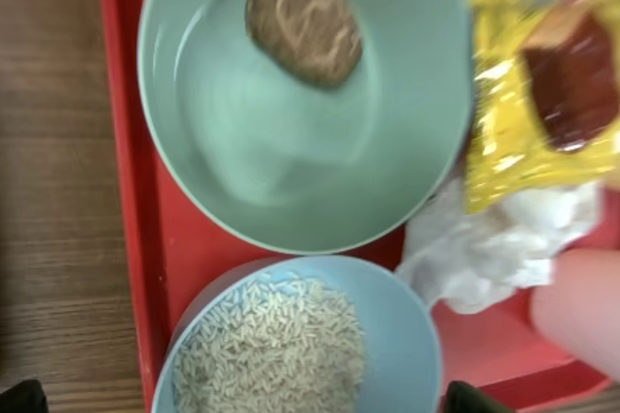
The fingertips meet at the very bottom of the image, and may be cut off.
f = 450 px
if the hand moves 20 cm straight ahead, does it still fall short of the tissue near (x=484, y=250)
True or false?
False.
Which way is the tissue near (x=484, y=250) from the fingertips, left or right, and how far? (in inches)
Right by 3.7 in.
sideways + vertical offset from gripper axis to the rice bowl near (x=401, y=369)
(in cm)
Right by 6.8 cm; down by 6.3 cm.
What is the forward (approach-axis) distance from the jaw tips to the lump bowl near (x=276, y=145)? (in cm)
12.0 cm.
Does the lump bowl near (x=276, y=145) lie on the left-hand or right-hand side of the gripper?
Right.
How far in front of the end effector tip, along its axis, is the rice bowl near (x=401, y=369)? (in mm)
82 mm.
